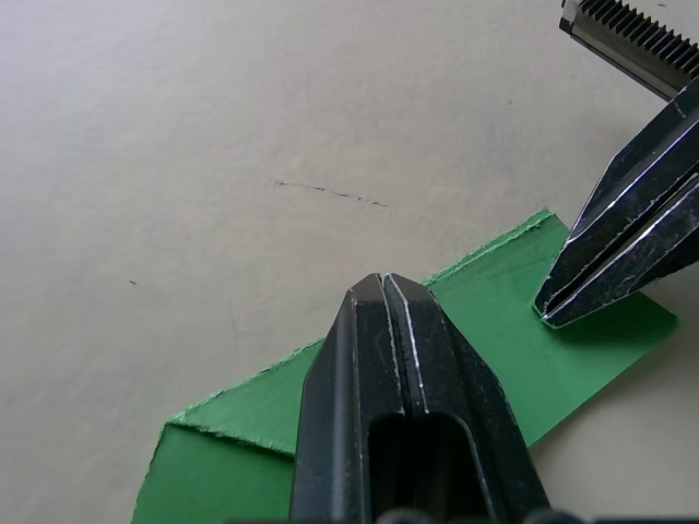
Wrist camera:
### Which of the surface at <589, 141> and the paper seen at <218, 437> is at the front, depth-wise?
the paper seen at <218, 437>

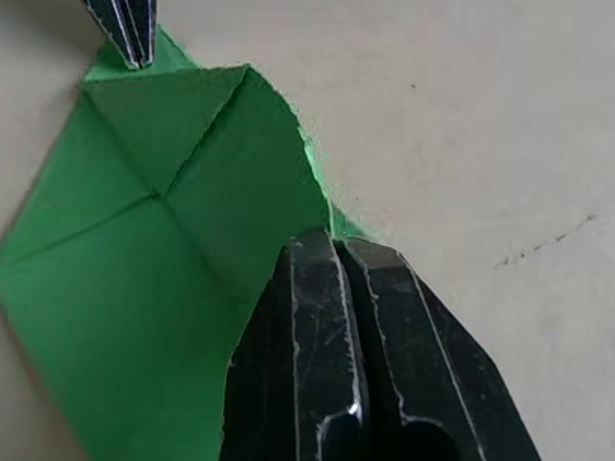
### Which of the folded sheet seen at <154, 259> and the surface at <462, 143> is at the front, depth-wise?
the folded sheet seen at <154, 259>

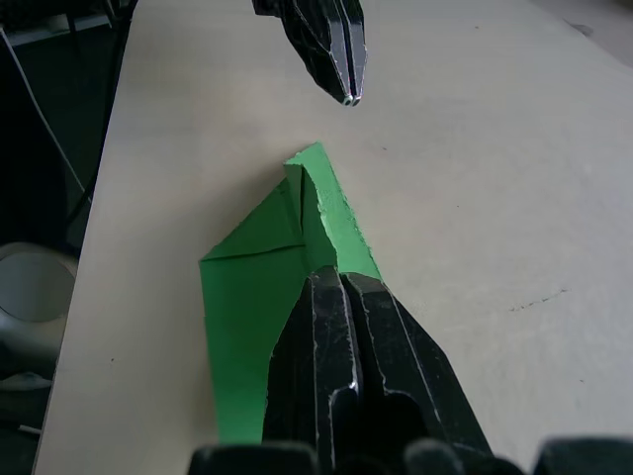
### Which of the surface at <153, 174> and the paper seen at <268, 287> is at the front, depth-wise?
the paper seen at <268, 287>

